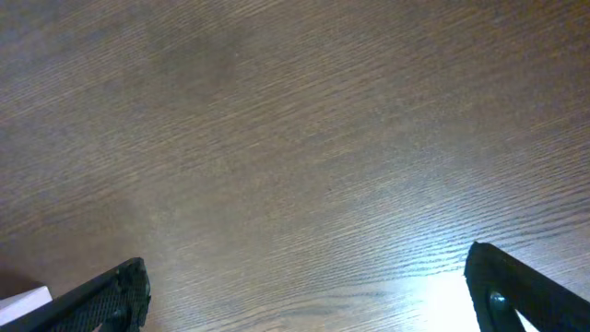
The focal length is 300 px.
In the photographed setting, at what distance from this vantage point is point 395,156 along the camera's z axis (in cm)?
26.0

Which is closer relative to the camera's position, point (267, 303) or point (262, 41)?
point (262, 41)

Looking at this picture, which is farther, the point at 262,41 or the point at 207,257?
the point at 207,257

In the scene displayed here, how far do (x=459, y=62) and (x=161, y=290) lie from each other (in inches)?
13.29

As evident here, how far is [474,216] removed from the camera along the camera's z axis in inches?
10.26

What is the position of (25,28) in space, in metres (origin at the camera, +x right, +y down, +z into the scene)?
(-0.242, -0.124, 0.269)

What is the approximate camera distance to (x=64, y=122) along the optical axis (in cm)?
27.4

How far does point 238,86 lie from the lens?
262 mm

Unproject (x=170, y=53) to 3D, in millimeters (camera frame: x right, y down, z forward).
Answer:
(-108, -98, 263)

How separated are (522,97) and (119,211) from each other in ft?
1.217

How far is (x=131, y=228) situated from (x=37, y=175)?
0.103 m

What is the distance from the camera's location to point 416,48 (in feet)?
0.823

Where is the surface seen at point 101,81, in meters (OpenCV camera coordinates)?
(-0.173, -0.075, 0.269)

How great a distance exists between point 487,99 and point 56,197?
400 millimetres

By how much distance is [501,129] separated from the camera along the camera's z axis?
25.3 centimetres

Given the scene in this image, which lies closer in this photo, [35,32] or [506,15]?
[506,15]

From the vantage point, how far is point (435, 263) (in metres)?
0.266

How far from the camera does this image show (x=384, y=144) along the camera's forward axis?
0.259 metres

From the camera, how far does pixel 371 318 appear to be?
27.4 centimetres

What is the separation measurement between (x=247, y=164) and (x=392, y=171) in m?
0.128

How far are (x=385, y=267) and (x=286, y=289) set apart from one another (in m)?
0.093
